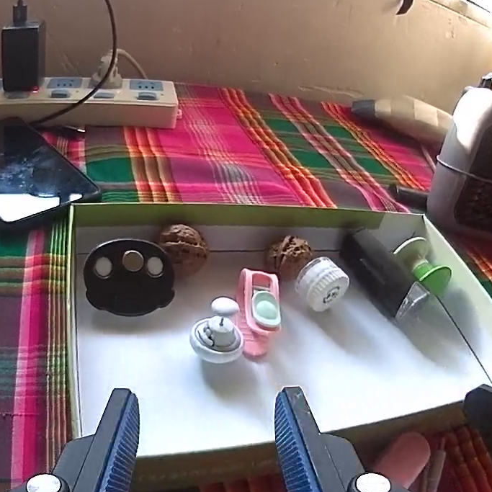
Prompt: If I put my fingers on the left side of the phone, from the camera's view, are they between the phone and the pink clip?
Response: no

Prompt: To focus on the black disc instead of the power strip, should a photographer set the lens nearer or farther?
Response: nearer

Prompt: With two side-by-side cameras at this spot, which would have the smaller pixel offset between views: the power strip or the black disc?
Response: the power strip

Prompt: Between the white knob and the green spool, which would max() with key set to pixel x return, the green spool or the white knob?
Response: the green spool

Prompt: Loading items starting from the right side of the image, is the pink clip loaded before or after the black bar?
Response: after

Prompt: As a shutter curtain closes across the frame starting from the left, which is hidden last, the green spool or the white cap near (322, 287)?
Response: the green spool

